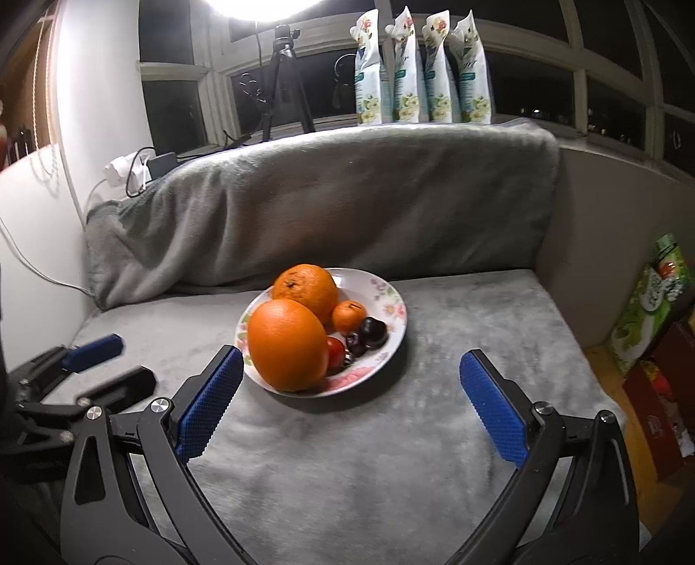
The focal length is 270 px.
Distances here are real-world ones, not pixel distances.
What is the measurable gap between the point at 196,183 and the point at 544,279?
0.54 metres

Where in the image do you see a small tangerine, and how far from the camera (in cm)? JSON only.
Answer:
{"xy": [348, 316], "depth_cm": 26.8}

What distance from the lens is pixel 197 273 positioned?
0.38 metres

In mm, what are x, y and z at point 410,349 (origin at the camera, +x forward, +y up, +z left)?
(259, -75, -61)

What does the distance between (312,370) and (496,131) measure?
0.32 meters

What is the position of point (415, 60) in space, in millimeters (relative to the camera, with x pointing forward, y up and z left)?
(323, 347, -107)

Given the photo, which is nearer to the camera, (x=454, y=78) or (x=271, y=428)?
(x=271, y=428)

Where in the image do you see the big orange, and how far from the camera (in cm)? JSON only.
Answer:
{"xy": [287, 346], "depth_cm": 18.8}

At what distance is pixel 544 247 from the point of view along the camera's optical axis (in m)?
0.32

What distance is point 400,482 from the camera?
0.489 ft

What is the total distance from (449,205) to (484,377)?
0.820 ft

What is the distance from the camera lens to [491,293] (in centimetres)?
30.1

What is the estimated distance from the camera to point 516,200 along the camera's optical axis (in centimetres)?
27.9

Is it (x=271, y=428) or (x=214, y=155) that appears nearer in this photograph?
(x=271, y=428)

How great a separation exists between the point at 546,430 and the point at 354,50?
1148 millimetres

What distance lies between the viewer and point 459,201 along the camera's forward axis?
0.959 ft

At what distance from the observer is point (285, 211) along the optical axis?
313 mm

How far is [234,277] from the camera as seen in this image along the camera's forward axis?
0.38m

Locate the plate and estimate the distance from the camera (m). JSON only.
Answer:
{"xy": [391, 304], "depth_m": 0.283}

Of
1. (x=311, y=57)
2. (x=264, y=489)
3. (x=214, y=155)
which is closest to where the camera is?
(x=264, y=489)
